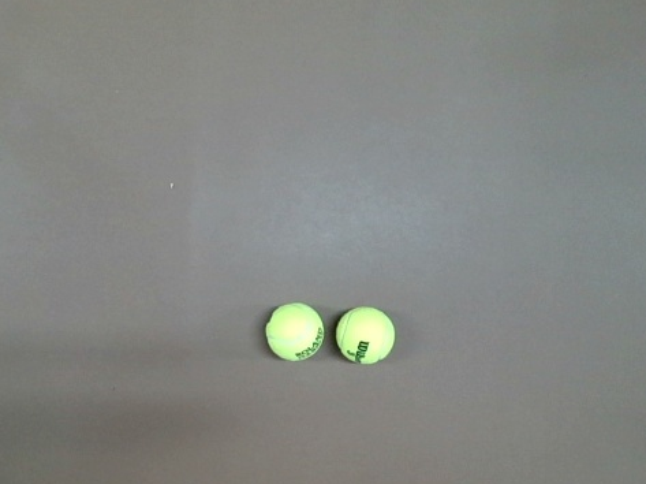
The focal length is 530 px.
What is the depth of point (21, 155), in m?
0.629
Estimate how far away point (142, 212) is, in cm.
63.7
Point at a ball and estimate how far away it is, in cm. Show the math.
Location: (295, 327)
Edge pixels: (265, 332), (323, 332)
Span in pixels = 323 - 265 = 58 px
Physical span ≈ 6.5 cm
Distance from the camera = focal length * physical span / span in pixels = 530 * 6.5 / 58 = 59.4 cm
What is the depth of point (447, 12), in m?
0.613
